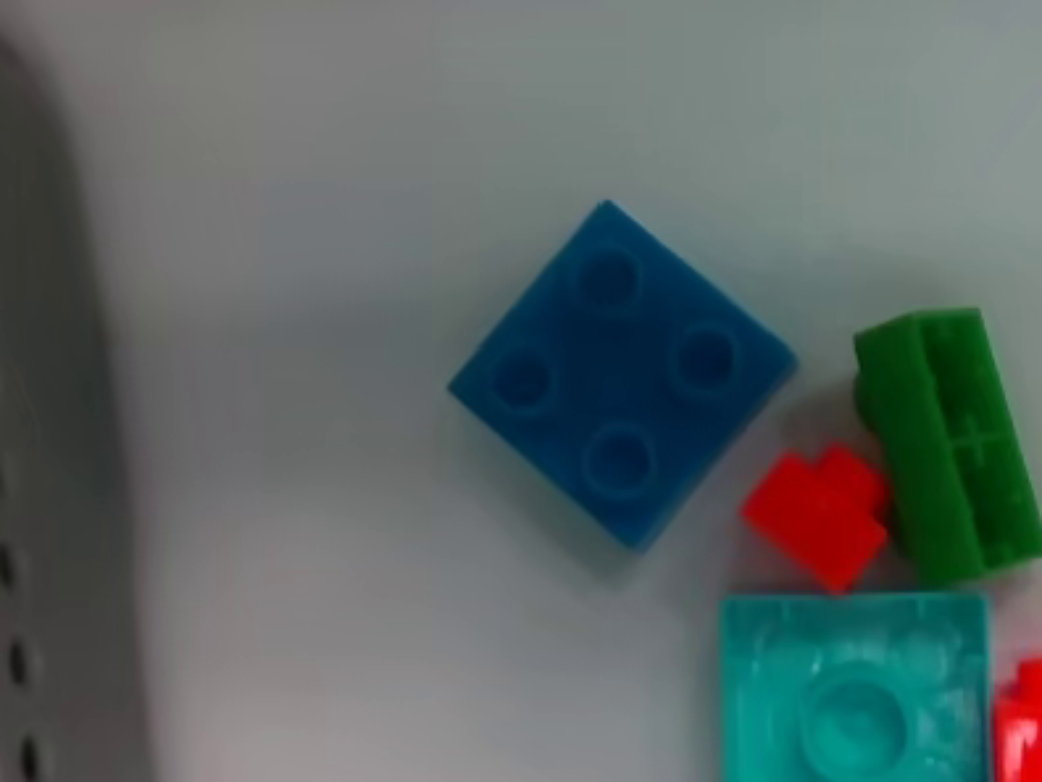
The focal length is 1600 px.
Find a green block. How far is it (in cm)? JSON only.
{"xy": [930, 385], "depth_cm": 18.3}
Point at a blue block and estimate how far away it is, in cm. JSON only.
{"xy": [624, 372], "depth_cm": 19.1}
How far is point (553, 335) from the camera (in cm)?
19.3
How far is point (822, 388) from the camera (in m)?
0.199
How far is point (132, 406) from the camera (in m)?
0.204
